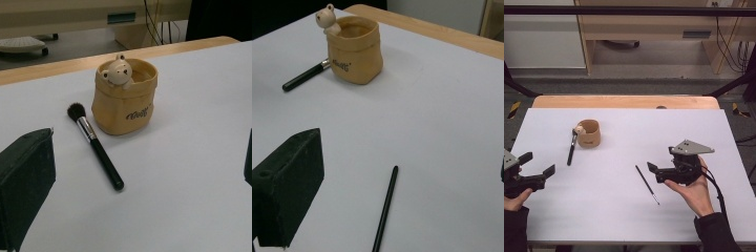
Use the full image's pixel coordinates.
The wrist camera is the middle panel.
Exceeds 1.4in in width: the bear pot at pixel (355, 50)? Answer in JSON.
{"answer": true}
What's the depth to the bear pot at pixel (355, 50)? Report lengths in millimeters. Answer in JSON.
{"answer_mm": 308}
